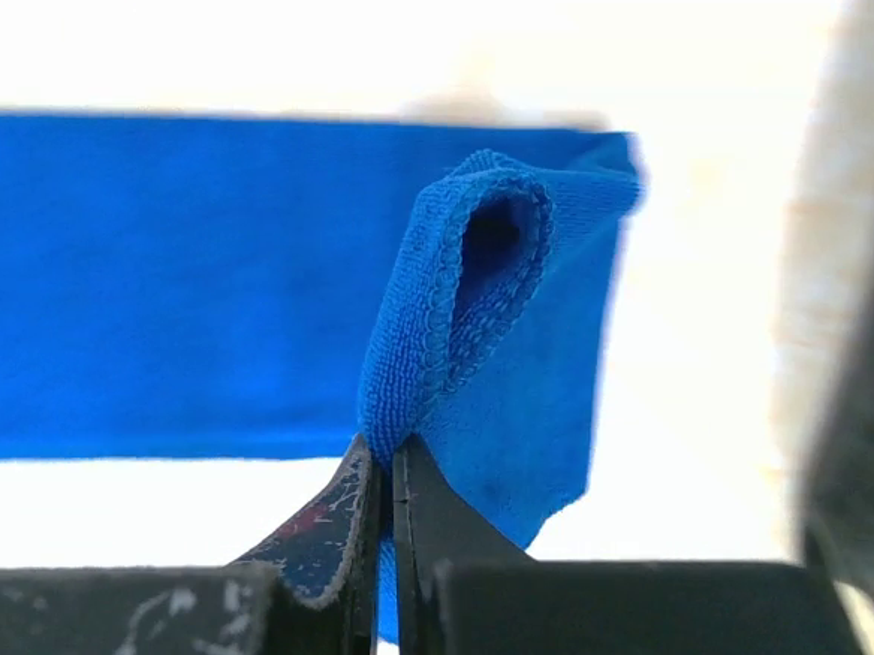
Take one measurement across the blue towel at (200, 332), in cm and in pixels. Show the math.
True size ≈ 15.1 cm
Endpoints: (196, 456), (208, 120)
Apparent size = sqrt((208 - 196)^2 + (456 - 120)^2) = 336 px
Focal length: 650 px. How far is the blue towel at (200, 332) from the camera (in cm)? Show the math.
Depth = focal length * true size / apparent size = 650 * 15.1 / 336 = 29.2 cm
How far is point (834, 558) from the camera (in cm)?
32.3
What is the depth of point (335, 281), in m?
0.286
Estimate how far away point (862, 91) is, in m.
0.284
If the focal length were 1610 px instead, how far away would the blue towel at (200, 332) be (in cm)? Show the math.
Depth = focal length * true size / apparent size = 1610 * 15.1 / 336 = 72.4 cm
